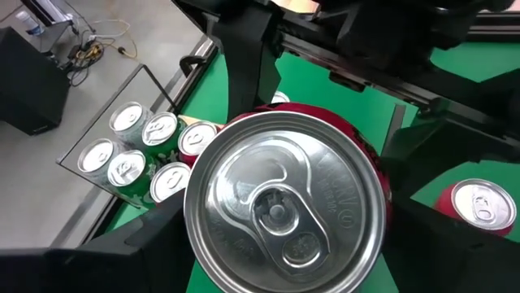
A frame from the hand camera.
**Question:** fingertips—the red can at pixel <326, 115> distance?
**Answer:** roughly 46mm

